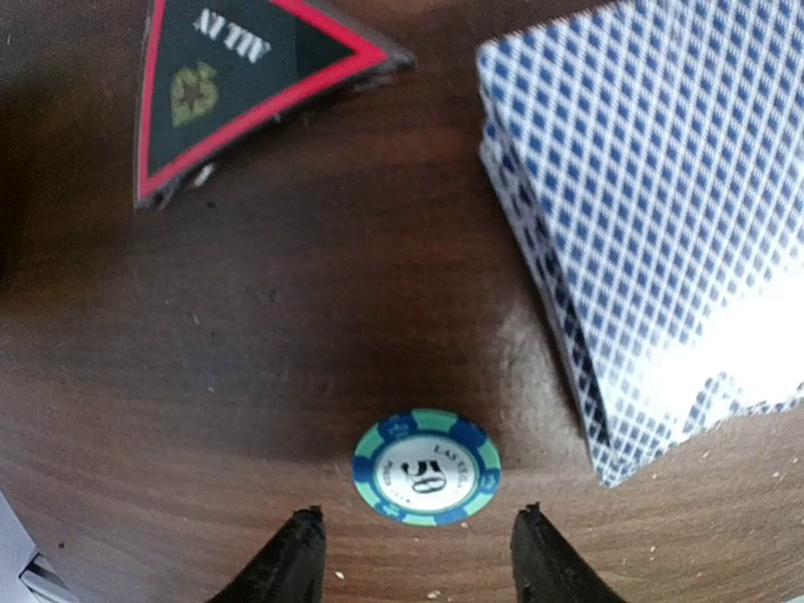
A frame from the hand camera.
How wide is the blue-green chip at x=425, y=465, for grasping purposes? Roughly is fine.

4 cm

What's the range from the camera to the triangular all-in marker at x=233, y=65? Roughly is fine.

7 cm

